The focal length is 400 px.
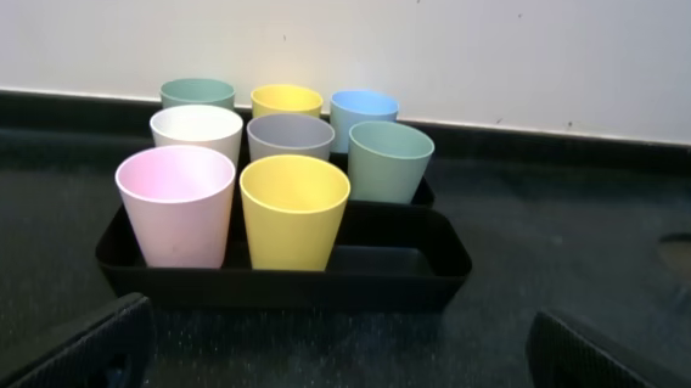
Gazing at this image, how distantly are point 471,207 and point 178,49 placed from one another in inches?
14.12

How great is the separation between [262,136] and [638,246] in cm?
39.4

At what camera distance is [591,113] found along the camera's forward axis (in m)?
0.53

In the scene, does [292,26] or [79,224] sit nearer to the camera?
[79,224]

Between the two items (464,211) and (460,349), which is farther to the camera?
(464,211)

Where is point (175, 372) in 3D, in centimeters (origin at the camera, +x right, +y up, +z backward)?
(-10.2, -10.7, -22.6)

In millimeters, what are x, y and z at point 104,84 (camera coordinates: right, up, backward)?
(-271, 123, -426)

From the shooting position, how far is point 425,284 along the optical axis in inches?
10.52

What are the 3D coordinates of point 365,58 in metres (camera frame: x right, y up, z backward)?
(0.022, 0.151, -0.449)

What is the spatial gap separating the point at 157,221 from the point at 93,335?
16.8 centimetres

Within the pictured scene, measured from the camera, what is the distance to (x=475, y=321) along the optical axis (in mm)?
296

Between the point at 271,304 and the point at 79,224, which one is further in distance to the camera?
the point at 79,224

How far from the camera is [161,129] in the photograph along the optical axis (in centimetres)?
31.7

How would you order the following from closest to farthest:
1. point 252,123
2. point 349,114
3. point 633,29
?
point 252,123, point 349,114, point 633,29

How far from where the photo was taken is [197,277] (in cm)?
24.9

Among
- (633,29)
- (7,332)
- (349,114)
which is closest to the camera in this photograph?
(7,332)

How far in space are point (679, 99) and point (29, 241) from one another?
741 millimetres

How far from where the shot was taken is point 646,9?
46.9cm

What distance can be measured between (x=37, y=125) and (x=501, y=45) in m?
0.55

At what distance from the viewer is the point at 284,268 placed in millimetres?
262

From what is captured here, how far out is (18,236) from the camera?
0.30 meters

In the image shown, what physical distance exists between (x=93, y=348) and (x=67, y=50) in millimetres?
449

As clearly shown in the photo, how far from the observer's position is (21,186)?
1.169 ft
